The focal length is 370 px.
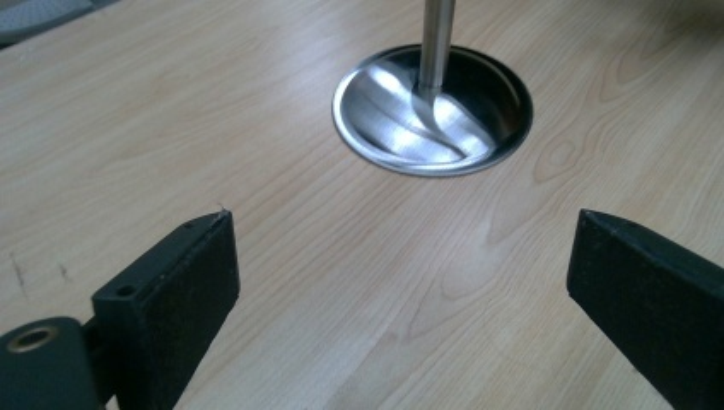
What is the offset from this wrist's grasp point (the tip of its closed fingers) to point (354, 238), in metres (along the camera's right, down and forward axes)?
(-0.014, 0.012, 0.105)

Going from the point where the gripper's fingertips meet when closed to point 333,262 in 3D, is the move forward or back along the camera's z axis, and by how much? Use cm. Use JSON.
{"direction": "forward", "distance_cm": 9.8}

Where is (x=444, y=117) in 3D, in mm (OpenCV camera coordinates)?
(60, -64, 269)

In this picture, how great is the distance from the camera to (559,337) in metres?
0.179

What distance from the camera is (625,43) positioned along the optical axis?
306 millimetres

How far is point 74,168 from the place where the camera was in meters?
0.267

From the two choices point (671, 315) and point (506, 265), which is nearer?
point (671, 315)

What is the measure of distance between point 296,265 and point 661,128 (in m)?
0.259

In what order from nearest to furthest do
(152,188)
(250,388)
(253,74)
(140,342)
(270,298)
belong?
(140,342) < (250,388) < (270,298) < (152,188) < (253,74)

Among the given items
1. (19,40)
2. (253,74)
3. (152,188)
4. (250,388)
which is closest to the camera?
(250,388)

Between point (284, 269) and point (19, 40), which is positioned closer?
point (284, 269)

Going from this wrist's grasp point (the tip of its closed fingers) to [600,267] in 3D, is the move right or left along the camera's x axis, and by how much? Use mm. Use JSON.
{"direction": "right", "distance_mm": 44}

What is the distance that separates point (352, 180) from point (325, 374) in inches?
4.68

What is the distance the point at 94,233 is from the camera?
9.19 inches

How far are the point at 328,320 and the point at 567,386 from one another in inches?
4.56

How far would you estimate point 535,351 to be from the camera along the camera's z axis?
0.176 m

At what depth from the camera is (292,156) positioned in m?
0.259

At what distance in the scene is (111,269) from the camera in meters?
0.217

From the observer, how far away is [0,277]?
0.721 feet

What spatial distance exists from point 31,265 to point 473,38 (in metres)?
0.366

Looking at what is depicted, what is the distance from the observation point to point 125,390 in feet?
0.203

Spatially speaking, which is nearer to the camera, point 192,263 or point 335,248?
point 192,263

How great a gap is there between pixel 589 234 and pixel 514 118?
0.641ft

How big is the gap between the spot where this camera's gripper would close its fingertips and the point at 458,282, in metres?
0.101

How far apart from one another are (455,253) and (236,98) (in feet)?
0.695

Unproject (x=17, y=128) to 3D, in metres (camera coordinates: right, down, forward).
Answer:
(-0.276, -0.061, 0.295)

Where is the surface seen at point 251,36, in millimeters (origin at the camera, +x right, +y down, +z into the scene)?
(-105, -160, 349)
